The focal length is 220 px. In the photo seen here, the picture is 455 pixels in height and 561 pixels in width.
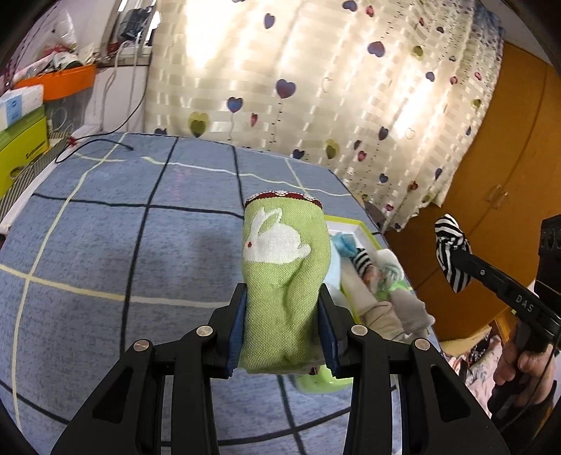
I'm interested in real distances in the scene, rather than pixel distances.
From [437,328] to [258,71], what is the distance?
1339mm

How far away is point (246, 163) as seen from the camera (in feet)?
1.678

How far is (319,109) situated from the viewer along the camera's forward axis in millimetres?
597

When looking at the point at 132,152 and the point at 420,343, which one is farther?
the point at 132,152

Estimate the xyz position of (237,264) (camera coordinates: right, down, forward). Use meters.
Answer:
(-0.055, 0.039, 0.284)

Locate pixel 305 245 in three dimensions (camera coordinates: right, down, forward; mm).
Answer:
(15, 6, 120)

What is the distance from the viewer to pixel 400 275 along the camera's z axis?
13.01 inches

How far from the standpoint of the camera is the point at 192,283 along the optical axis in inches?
9.42

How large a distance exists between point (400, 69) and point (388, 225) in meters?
0.799

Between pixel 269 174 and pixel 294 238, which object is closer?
pixel 294 238

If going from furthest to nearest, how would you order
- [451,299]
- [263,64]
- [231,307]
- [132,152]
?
[451,299]
[263,64]
[132,152]
[231,307]

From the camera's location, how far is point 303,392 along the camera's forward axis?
18.2cm

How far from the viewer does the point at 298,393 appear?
18.7 centimetres

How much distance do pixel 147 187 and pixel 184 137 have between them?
25.9 cm

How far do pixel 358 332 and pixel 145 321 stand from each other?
0.209 m

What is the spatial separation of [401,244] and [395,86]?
815 mm

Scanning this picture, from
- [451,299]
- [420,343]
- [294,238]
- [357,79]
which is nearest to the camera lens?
[420,343]

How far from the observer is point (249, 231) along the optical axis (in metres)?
0.132

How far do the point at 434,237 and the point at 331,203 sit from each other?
762mm

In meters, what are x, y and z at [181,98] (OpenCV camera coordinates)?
(-0.265, -0.372, 0.458)

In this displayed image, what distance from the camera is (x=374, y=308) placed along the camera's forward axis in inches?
10.63

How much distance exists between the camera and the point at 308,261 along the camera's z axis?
115mm

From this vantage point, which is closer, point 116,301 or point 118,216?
point 116,301
